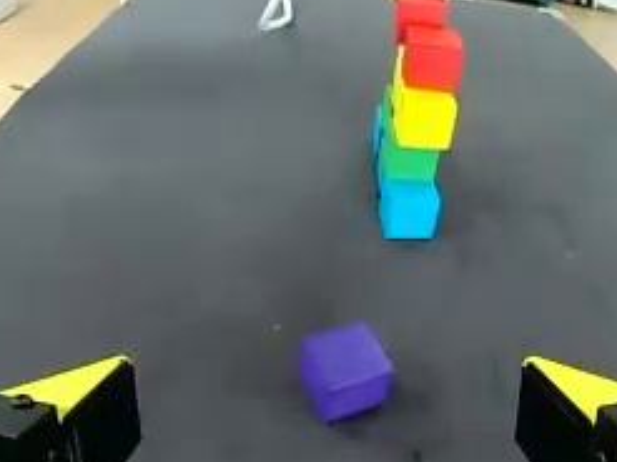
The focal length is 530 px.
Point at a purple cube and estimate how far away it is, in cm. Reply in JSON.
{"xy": [344, 362], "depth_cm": 21.3}
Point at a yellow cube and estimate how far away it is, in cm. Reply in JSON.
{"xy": [422, 111], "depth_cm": 29.9}
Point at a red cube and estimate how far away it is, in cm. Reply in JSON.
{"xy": [435, 48], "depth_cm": 28.8}
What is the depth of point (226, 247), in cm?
30.7
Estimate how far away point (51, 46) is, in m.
2.522
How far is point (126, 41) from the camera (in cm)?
56.3
